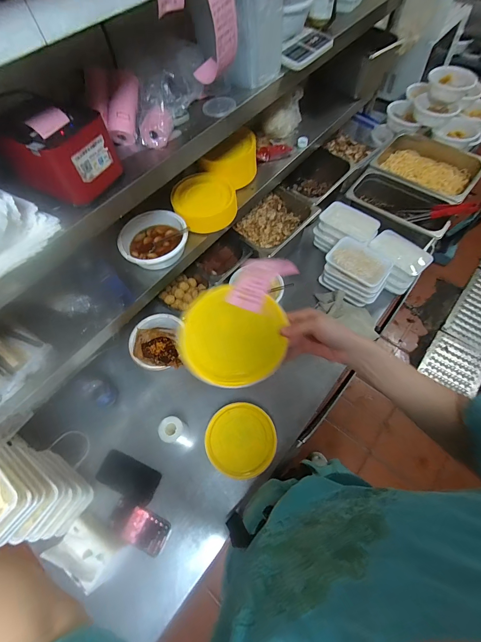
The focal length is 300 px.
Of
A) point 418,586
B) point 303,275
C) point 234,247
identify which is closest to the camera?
point 418,586

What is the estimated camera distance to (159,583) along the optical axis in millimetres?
650

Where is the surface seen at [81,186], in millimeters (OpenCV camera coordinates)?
(-254, -215, 475)

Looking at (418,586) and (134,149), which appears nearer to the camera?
(418,586)

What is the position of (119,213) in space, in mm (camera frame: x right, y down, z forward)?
(-223, -198, 548)

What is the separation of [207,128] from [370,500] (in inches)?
27.25

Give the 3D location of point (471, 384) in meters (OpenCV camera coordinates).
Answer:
(1.316, 0.362, 1.689)

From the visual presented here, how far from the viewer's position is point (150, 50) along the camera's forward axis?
2.132 feet

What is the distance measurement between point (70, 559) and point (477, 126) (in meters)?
2.001

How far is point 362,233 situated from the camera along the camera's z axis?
910mm

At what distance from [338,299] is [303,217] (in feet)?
1.043

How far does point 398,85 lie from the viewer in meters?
1.506

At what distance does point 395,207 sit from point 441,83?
0.690 metres

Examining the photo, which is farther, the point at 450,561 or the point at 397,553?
the point at 397,553

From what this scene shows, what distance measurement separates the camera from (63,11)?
343mm

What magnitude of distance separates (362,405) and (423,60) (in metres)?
1.660

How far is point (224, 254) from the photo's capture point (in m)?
0.993

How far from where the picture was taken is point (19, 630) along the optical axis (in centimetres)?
23.4

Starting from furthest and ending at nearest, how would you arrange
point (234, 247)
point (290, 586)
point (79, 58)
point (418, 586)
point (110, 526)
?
point (234, 247)
point (110, 526)
point (79, 58)
point (290, 586)
point (418, 586)

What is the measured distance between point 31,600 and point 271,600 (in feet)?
0.677

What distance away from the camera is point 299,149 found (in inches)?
37.26

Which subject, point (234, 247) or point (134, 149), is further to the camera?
point (234, 247)

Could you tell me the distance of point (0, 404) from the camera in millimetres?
607
